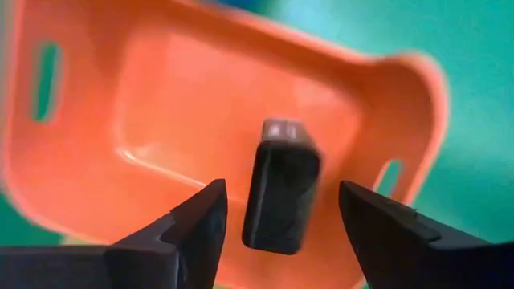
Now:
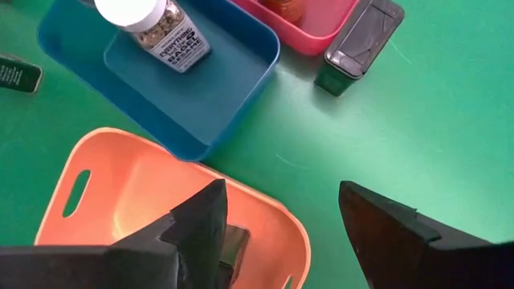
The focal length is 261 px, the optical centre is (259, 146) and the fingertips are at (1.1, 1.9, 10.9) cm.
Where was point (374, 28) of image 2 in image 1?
out of view
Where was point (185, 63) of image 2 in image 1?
out of view
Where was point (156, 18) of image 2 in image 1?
out of view
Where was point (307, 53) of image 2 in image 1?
out of view
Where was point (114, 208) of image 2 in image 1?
[112, 113]
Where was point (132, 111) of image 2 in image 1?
out of view
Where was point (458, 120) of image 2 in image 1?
out of view
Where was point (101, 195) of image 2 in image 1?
[87, 93]
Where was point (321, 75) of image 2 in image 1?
out of view
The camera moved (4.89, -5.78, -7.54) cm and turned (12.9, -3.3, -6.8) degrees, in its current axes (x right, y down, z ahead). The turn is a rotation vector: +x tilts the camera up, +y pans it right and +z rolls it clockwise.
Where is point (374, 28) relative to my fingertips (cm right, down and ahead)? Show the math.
Match in image 1: out of view, so can't triangulate
Estimated depth: about 17.6 cm
Right of the camera = (x - centre x) * depth / focal length = (374 - 259) * 17.6 / 261 = 7.8 cm
Down from the camera = (y - centre y) * depth / focal length = (28 - 146) * 17.6 / 261 = -8.0 cm
From the fingertips = (right, down, depth) - fingertips = (7.8, -8.0, 17.6) - (1.1, 1.9, 10.9) = (6.7, -9.9, 6.7) cm
If I closed now, would that point be between the fingertips? no
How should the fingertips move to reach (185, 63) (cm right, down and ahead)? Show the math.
Match in image 1: out of view, so can't triangulate
Estimated depth: about 25.2 cm
Right of the camera = (x - centre x) * depth / focal length = (185 - 259) * 25.2 / 261 = -7.1 cm
Down from the camera = (y - centre y) * depth / focal length = (63 - 146) * 25.2 / 261 = -8.0 cm
From the fingertips = (right, down, depth) - fingertips = (-7.1, -8.0, 25.2) - (1.1, 1.9, 10.9) = (-8.2, -9.9, 14.3) cm
If I closed now, would that point be between the fingertips? no
